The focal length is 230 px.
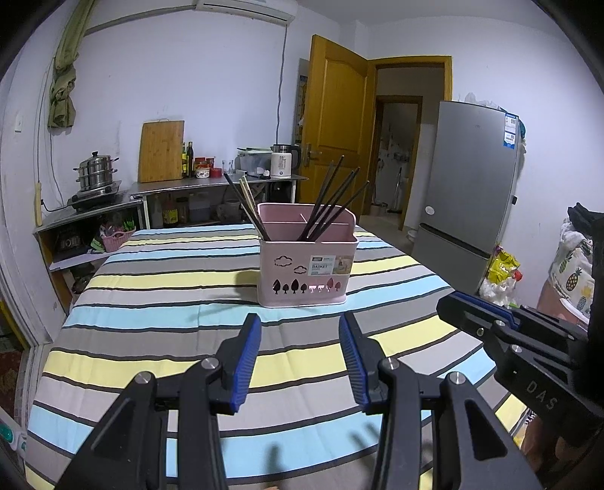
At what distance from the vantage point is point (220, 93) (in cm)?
134.4

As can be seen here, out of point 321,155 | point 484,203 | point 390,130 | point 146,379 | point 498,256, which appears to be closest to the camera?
point 146,379

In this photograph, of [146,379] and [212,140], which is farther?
[212,140]

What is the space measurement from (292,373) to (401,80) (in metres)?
3.721

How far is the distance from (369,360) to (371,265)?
438 mm

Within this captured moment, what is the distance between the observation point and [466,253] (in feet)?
3.320

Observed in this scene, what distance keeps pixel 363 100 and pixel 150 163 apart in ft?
6.027

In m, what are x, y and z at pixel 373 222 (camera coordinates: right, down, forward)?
(1.095, -0.547, 3.273)

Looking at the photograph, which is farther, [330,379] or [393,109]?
[393,109]

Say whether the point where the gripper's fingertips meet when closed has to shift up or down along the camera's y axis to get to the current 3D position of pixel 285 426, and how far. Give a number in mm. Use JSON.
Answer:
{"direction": "down", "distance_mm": 130}

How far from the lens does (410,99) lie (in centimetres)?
235.8

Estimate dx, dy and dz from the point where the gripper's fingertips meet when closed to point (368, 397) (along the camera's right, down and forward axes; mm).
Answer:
(23, 11, -66)

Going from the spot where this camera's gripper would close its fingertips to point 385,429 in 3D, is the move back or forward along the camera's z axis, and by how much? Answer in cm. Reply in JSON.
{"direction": "back", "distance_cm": 8.1}

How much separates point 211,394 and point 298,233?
0.988 feet

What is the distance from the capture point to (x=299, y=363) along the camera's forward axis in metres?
0.261

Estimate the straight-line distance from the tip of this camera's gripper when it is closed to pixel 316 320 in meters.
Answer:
0.211

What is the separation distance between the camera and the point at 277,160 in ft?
4.714

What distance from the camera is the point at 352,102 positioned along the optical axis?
5.397ft

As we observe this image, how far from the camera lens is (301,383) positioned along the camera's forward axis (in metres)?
0.234

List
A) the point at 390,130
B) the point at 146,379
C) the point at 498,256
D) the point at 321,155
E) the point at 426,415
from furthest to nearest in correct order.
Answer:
the point at 390,130, the point at 321,155, the point at 498,256, the point at 426,415, the point at 146,379

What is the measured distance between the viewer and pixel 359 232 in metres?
0.708

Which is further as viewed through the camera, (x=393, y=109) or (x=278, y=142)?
(x=393, y=109)

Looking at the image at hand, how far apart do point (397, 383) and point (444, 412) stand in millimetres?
21

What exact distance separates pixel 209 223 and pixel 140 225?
0.584 meters

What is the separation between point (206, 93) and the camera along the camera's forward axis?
128.5 cm

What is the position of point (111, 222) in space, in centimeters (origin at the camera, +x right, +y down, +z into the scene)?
(-104.8, -20.4, 98.1)

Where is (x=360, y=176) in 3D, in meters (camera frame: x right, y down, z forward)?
(0.598, -0.802, 2.088)
